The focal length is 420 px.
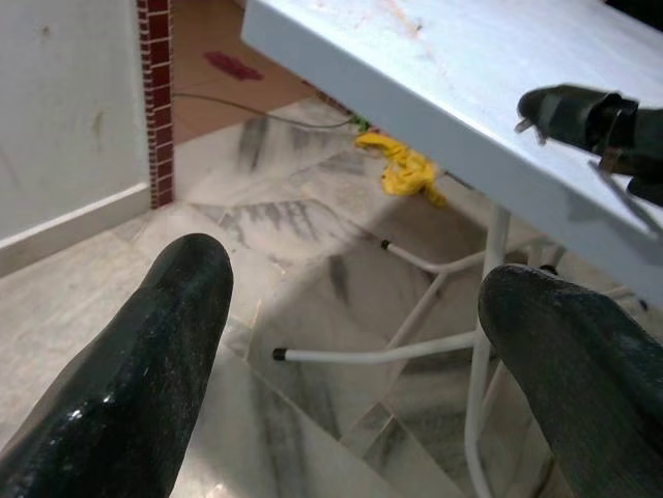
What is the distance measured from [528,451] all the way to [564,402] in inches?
41.45

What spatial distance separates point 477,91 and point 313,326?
2.424ft

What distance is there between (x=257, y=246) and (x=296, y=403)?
0.41 metres

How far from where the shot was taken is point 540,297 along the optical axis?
81 millimetres

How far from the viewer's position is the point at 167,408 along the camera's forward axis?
0.07 m

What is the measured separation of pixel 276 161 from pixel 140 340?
1321 mm

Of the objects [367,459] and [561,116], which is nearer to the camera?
[561,116]

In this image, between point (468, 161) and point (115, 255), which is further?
point (115, 255)

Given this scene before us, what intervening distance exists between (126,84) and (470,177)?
801mm

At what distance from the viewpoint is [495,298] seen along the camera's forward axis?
96mm

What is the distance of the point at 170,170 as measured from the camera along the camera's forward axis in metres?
1.04

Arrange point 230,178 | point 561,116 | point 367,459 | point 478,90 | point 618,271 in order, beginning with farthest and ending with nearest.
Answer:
point 230,178, point 367,459, point 478,90, point 618,271, point 561,116

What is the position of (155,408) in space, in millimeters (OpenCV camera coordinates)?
(-26, 24, 62)

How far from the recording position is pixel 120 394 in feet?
0.18

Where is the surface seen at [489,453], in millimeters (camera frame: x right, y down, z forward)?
(343, 459, 918)

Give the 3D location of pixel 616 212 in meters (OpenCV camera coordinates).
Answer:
(0.181, -0.021, 0.267)

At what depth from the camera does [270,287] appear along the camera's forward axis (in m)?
1.02

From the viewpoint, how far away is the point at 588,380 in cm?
6.6

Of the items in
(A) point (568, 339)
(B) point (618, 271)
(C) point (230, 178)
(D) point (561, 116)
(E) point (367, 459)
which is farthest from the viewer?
(C) point (230, 178)

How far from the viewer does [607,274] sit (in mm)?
287

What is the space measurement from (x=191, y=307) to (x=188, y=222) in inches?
42.17

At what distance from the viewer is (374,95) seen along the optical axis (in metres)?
0.32

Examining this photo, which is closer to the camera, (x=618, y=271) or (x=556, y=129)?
(x=556, y=129)
